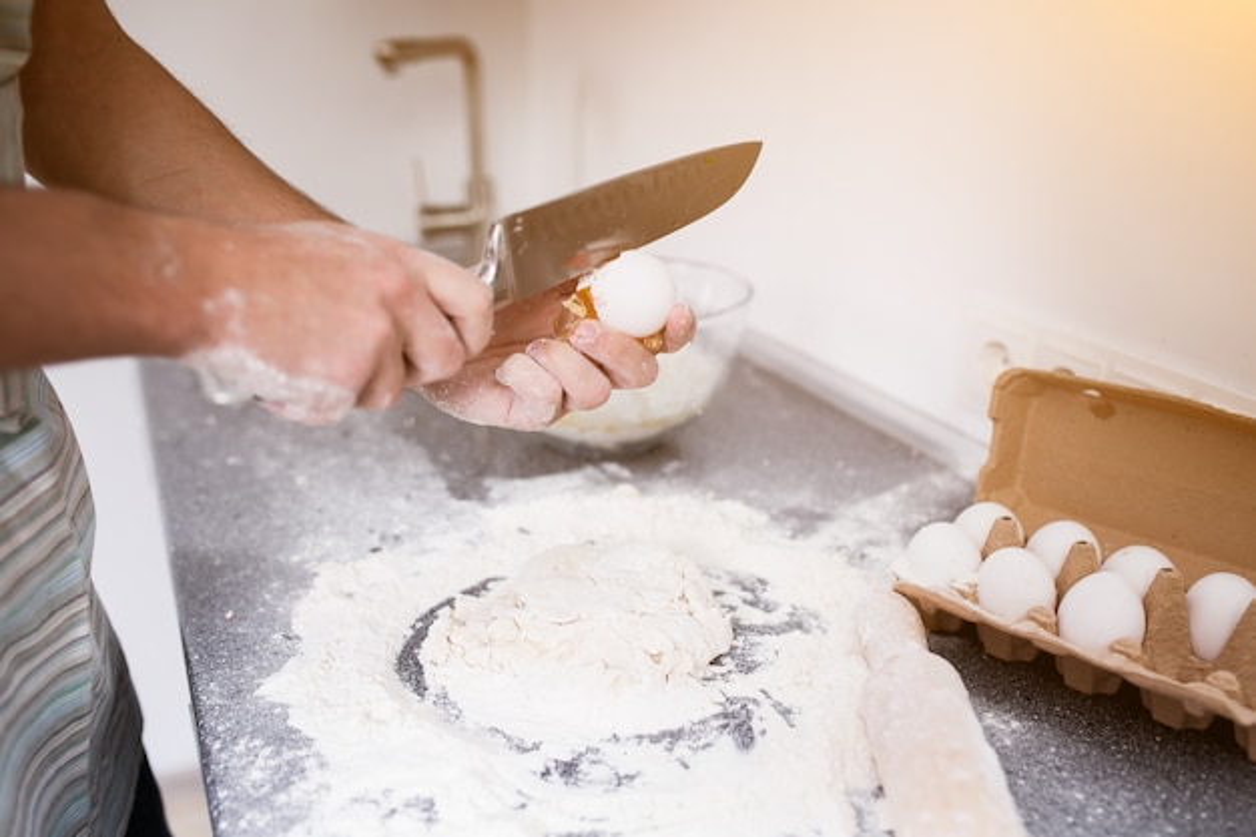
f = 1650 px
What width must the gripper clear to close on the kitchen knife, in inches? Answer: Width-wise, the kitchen knife comes in at 1.6 in.
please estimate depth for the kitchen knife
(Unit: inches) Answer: The camera is separated from the kitchen knife by 36.6 in.
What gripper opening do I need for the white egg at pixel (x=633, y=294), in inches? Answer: To fit around the white egg at pixel (x=633, y=294), the fingers should spread 1.8 in.
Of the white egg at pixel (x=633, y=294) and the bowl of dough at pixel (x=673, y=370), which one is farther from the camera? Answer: Of the two, the bowl of dough at pixel (x=673, y=370) and the white egg at pixel (x=633, y=294), the farther is the bowl of dough.
